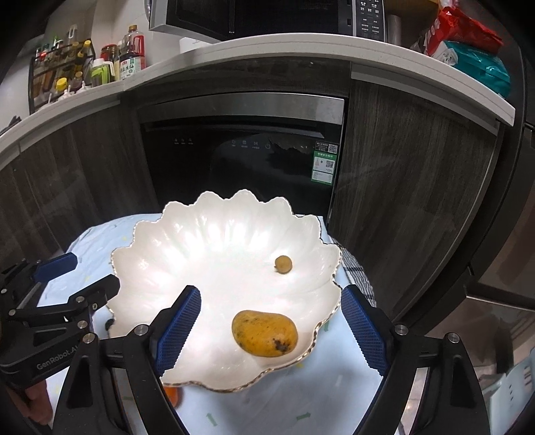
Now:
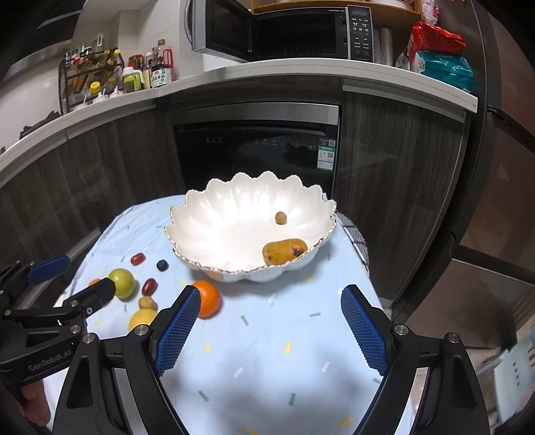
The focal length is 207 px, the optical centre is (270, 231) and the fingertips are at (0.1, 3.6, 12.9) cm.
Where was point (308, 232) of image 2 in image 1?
[299, 288]
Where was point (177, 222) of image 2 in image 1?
[119, 270]
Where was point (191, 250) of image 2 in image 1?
[135, 312]
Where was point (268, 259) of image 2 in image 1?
[239, 346]
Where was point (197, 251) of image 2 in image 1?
[145, 312]
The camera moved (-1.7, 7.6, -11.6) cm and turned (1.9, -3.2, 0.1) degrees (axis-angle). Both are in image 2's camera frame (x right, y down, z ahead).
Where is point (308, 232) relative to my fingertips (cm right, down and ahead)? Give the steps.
In image 1: (299, 288)
Lens distortion: small
Corrected for the turn = (299, 288) rotated by (-1.9, 3.2, -0.1) degrees = (311, 296)
Disparity in y = 296 - 232 = 64 px
Pixels from centre = 296 - 231 = 65 px
Depth = (focal length * move down - pixels from centre * move ahead) / disparity = (207 * 7.6 - 65 * (-11.6)) / 64 = (1573.2 - (-754)) / 64 = 2327.2 / 64 = 36.4 cm
Right of the camera = (x - centre x) * depth / focal length = (308 - 270) * 36.4 / 207 = 6.7 cm
Down from the camera = (y - centre y) * depth / focal length = (232 - 231) * 36.4 / 207 = 0.2 cm
From the fingertips = (right, down, depth) - fingertips = (6.7, 0.2, 36.4) - (0.1, 3.6, 12.9) = (6.6, -3.4, 23.5) cm
Between the fingers? no
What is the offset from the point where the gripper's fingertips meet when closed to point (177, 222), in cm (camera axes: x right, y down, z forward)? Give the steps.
In image 1: (119, 270)
Lens distortion: too large to triangulate
Depth: about 33.3 cm
Right of the camera: about -16.2 cm
Down from the camera: about -1.6 cm
From the fingertips = (right, down, depth) - fingertips = (-16.2, -1.6, 33.3) - (0.1, 3.6, 12.9) = (-16.3, -5.2, 20.4) cm
Between the fingers? no
